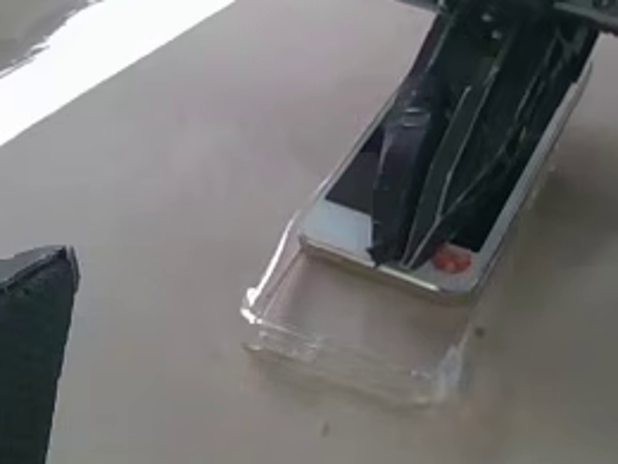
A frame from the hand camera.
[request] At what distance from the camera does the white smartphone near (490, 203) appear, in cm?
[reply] 26.2 centimeters.
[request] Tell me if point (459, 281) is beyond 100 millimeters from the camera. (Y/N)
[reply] Y.
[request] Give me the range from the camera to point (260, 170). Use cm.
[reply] 28.2 centimeters.
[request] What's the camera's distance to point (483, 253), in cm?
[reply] 24.9 centimeters.
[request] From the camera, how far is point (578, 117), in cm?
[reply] 30.9 centimeters.
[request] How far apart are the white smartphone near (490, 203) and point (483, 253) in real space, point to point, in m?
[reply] 0.019 meters.
